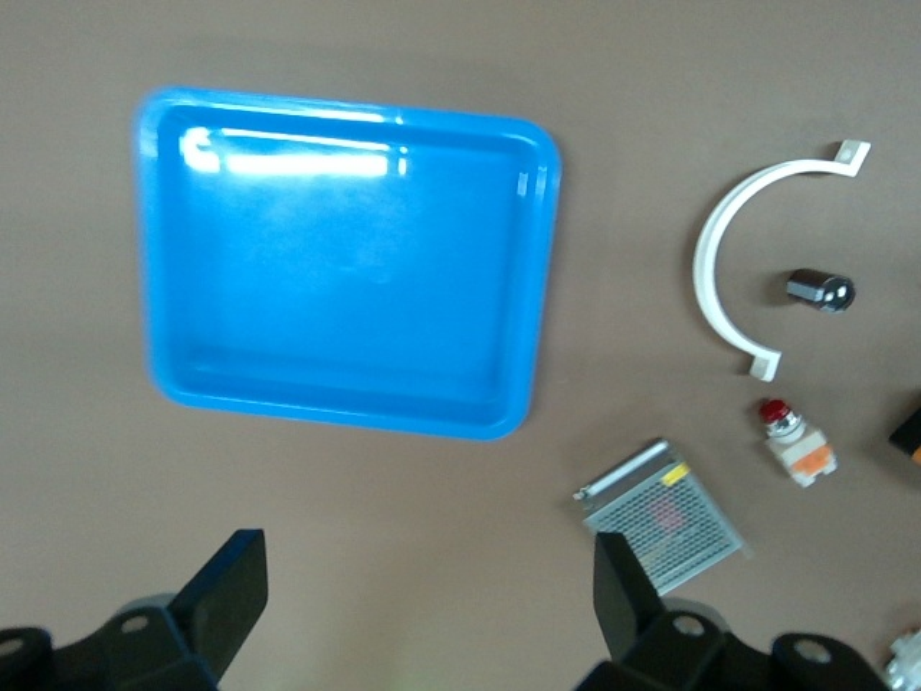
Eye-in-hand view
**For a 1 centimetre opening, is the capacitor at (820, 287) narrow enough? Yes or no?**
no

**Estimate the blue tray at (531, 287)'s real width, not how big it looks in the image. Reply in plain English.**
Side to side, the width of the blue tray at (531, 287) is about 34.0 centimetres.

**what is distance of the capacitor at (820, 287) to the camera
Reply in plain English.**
The distance between the lens and the capacitor at (820, 287) is 42.8 centimetres.

